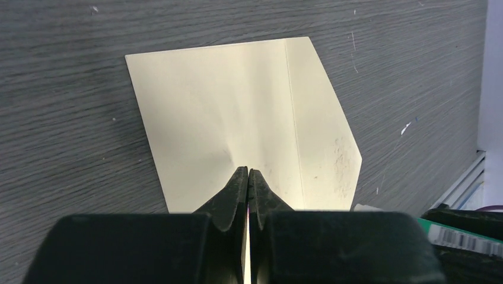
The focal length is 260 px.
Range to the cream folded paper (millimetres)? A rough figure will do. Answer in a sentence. The camera sees the cream folded paper at a depth of 190 mm.
